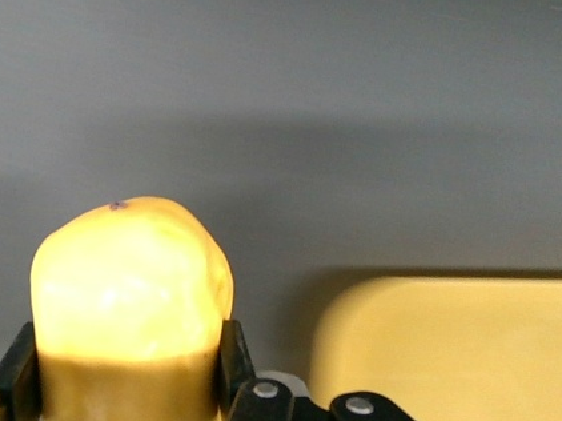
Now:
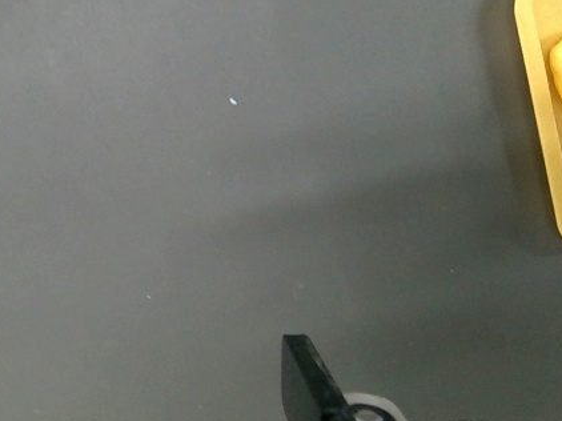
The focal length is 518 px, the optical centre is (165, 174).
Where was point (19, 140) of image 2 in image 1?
out of view
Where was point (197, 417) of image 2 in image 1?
out of view
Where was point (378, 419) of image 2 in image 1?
on the gripper
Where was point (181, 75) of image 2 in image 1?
out of view
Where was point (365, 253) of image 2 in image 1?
out of view
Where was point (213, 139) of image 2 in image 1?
out of view
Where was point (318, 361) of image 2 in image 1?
on the gripper
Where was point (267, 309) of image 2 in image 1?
out of view
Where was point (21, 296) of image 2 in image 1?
out of view
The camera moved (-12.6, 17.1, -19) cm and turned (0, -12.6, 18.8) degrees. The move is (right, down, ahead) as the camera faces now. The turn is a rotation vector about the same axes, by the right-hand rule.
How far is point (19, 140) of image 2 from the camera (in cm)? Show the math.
Match in image 1: out of view, so can't triangulate
Depth ~ 52.4 cm
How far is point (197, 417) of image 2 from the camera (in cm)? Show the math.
Match in image 1: out of view, so can't triangulate
Depth ~ 57.3 cm
